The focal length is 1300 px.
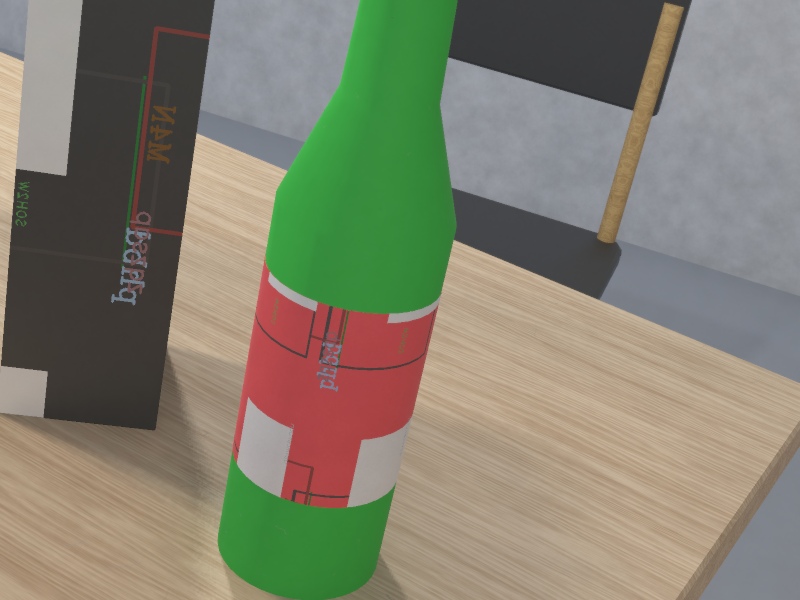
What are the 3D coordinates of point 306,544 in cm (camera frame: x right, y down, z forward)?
(-3.2, 8.4, 44.7)

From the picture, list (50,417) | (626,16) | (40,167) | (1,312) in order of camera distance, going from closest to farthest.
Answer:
(40,167) → (50,417) → (1,312) → (626,16)

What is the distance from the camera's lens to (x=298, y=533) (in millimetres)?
445

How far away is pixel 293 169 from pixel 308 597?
0.152 metres

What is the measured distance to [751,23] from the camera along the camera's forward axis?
298.5cm

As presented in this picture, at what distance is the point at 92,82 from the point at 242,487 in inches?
6.05

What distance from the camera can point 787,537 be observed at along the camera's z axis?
2.183 m

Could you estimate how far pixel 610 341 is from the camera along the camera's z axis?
0.698 metres

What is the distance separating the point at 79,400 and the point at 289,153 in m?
2.868

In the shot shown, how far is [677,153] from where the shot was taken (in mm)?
3147

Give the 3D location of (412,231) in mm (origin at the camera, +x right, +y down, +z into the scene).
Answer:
(4, -21, 402)

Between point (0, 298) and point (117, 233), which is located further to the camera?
point (0, 298)

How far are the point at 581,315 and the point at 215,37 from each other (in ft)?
9.389

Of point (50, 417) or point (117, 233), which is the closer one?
point (117, 233)

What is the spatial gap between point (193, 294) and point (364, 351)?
9.95 inches

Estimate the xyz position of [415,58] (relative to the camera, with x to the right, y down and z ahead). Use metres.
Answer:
(0.005, -0.072, 0.389)

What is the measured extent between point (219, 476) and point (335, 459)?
0.320 feet

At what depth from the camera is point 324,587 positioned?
18.01 inches

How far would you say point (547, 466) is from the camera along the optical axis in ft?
1.872

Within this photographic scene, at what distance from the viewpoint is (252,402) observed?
439 millimetres

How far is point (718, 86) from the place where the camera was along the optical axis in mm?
3059

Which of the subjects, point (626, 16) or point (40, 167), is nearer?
point (40, 167)

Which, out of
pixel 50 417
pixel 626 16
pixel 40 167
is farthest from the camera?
pixel 626 16
